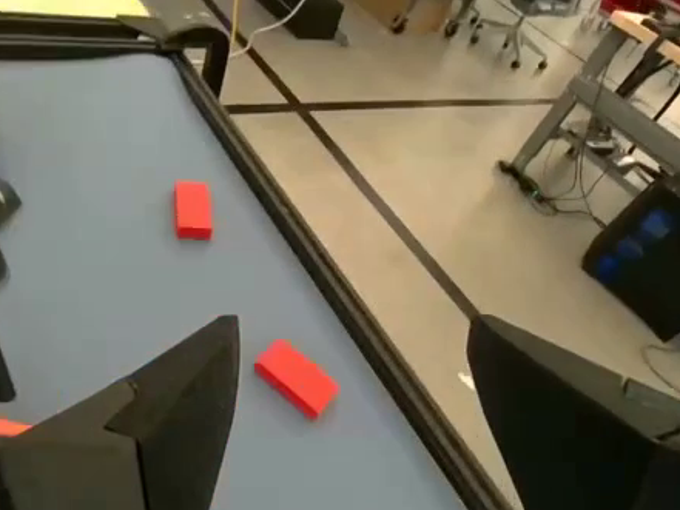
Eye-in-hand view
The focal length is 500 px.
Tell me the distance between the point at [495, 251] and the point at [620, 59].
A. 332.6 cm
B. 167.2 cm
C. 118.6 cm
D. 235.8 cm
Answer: C
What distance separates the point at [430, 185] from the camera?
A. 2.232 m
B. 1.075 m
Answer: A
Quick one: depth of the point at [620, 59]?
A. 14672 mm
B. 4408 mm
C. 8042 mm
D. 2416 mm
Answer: D
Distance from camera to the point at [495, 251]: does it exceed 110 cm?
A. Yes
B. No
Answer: A
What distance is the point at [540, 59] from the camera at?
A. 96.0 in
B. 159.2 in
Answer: B
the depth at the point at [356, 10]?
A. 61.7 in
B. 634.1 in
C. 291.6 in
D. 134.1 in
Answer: D
